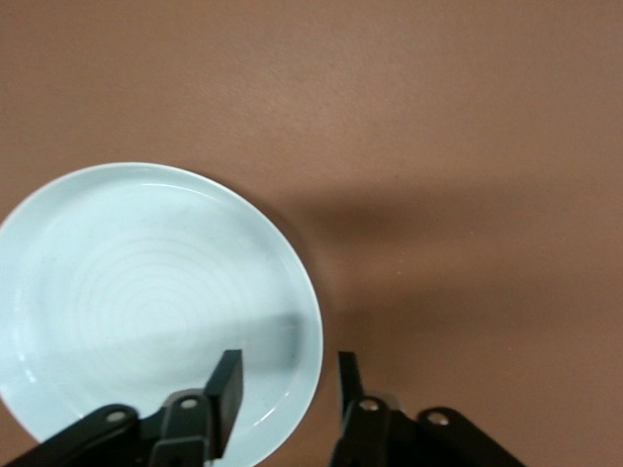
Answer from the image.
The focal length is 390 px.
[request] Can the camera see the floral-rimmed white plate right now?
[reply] No.
[request] Point to the pale-blue plate, then give the depth in cm.
[reply] [143, 292], 22.0 cm
[request] If you stretched a string from the point at [112, 410] straight to the point at [29, 440], how long would it be (cm)? Leave out the unit.
[reply] 19.4
[request] Depth reading at the point at [549, 147] (cm)? Leave out the unit.
[reply] 19.3
